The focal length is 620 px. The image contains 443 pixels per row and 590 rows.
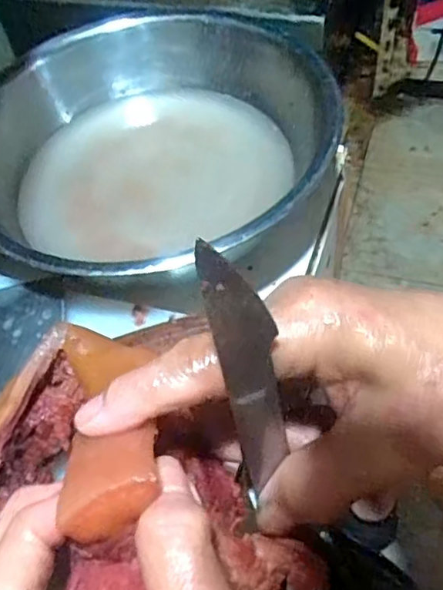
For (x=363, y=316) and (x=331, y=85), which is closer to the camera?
(x=363, y=316)

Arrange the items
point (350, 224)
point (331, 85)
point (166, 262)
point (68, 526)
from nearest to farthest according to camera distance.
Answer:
1. point (68, 526)
2. point (166, 262)
3. point (331, 85)
4. point (350, 224)

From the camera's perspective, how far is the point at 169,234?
48.6 cm

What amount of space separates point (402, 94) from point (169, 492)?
1575 millimetres

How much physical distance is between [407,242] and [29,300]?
1063 millimetres

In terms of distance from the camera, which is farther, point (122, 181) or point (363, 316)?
point (122, 181)

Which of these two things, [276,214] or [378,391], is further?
[276,214]

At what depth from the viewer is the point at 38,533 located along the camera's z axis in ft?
0.590

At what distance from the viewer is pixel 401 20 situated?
1473mm

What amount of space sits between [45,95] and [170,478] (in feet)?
1.276

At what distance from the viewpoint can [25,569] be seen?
0.171 meters

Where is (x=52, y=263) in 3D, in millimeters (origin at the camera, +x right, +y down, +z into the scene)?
(-105, -19, 379)

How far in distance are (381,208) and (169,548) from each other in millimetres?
1300

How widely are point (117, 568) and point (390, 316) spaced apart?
12.0 cm

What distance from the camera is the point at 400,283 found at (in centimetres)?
127.8

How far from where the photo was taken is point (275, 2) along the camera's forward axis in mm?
1097

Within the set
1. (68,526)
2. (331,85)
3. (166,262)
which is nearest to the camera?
(68,526)

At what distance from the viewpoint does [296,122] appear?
1.675 feet

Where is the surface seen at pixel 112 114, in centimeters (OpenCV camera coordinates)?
(-9.5, -15.7, 53.4)

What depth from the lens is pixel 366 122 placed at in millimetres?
1564

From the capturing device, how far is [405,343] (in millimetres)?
195

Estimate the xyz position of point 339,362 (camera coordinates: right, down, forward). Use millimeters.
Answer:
(37, 21, 196)

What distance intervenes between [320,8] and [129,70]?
2.254 ft
